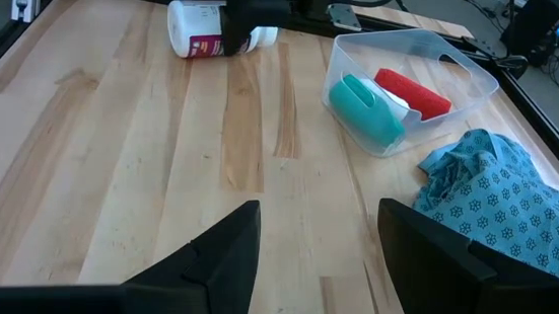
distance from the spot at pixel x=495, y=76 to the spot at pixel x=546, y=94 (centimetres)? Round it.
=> The spot at pixel x=495, y=76 and the spot at pixel x=546, y=94 are 287 cm apart.
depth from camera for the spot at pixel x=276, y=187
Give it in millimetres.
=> Relative to the camera, the spot at pixel x=276, y=187 sits at a depth of 321 mm.
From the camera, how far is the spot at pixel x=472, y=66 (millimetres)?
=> The range from the camera to the spot at pixel x=472, y=66 is 453 mm.
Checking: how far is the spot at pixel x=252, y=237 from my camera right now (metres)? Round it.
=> The z-distance from the camera to the spot at pixel x=252, y=237 is 0.09 m.
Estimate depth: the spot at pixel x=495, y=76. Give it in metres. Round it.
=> The spot at pixel x=495, y=76 is at a depth of 0.59 m.
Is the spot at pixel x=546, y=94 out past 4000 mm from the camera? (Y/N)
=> N
